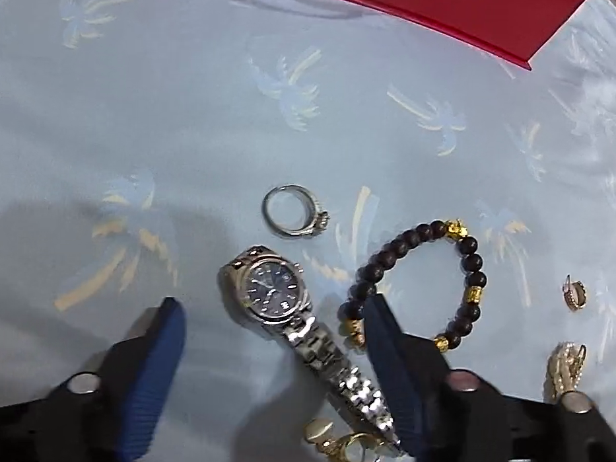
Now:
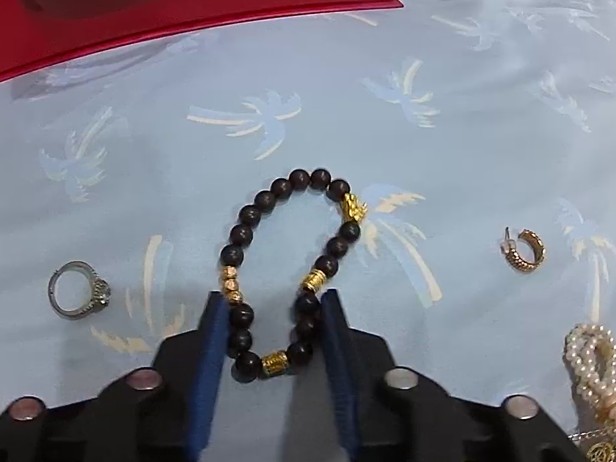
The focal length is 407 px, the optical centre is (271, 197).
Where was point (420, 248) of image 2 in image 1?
[525, 266]
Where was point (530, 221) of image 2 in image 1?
[581, 276]
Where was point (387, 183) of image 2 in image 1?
[513, 211]
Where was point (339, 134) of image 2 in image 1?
[489, 160]
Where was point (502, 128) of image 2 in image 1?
[578, 203]
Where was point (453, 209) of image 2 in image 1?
[545, 248]
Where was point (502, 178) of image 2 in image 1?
[572, 239]
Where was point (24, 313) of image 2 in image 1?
[232, 215]
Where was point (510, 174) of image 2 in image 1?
[577, 238]
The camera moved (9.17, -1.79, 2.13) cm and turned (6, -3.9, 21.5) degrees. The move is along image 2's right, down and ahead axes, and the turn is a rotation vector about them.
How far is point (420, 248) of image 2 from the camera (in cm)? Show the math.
Match in image 1: (525, 266)
Lens distortion: too large to triangulate
Depth by eye ≈ 14.1 cm
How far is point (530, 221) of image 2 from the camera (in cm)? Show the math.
Match in image 1: (581, 276)
Lens distortion: too large to triangulate
Depth by eye ≈ 14.8 cm
